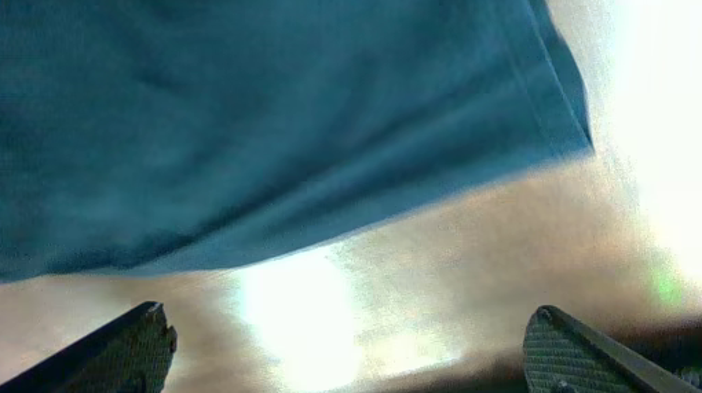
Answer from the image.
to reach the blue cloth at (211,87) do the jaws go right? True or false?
False
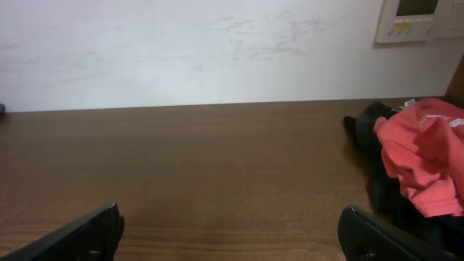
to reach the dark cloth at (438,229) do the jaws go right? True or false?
True
